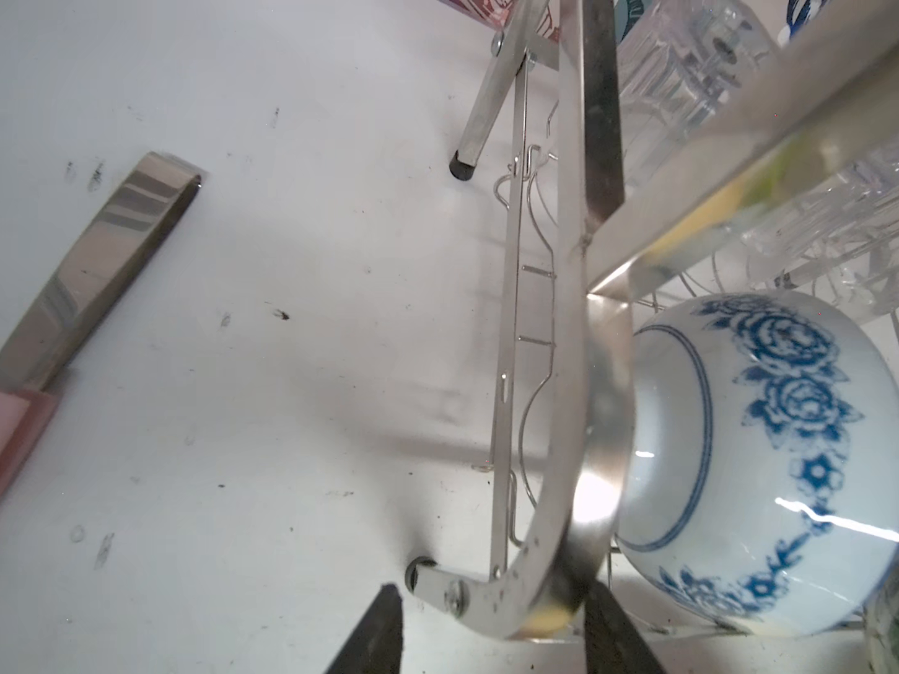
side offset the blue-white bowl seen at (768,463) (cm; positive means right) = 8
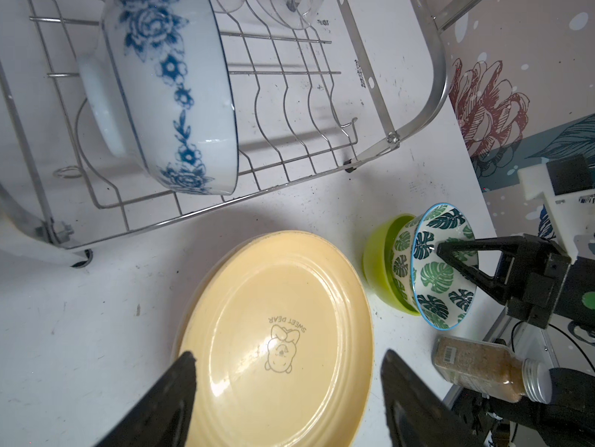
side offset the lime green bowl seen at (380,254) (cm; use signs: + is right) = 11
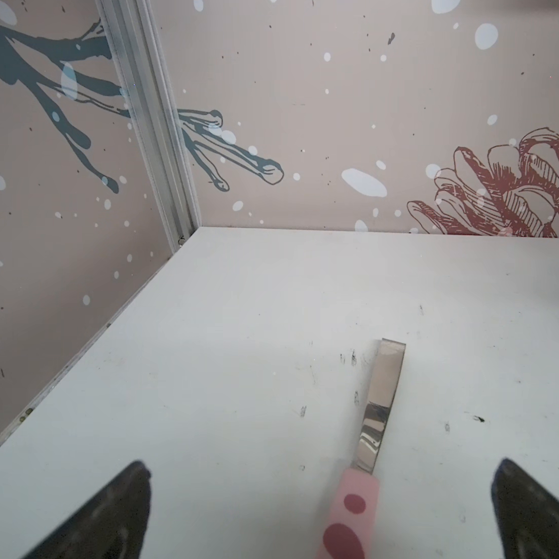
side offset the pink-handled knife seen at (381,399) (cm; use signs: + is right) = 5
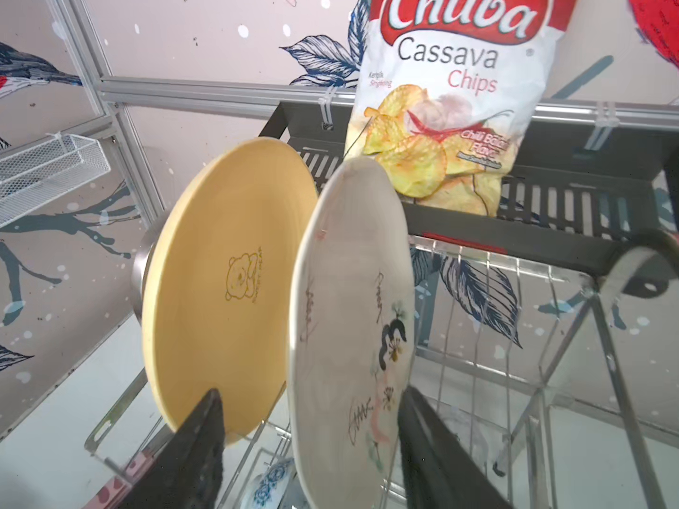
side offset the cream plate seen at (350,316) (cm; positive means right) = 3
